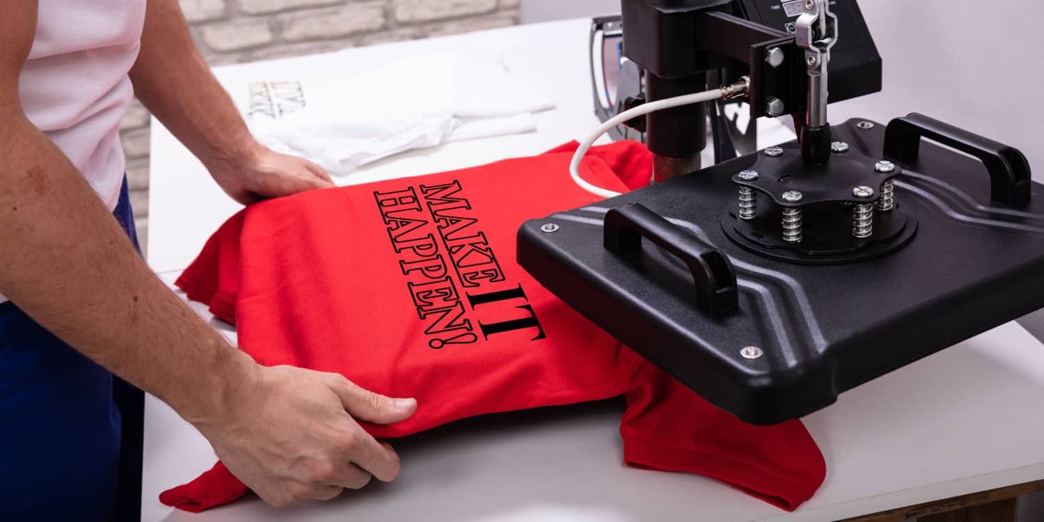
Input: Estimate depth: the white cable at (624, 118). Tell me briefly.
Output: The white cable at (624, 118) sits 1.31 m from the camera.
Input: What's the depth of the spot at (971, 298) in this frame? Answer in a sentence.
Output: From the viewpoint of this photo, the spot at (971, 298) is 1.13 m away.
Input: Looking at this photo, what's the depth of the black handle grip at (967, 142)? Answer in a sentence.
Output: The estimated depth of the black handle grip at (967, 142) from the camera is 1.26 m.
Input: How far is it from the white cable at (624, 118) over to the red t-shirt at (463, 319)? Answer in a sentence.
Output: The distance of the white cable at (624, 118) from the red t-shirt at (463, 319) is about 0.22 m.
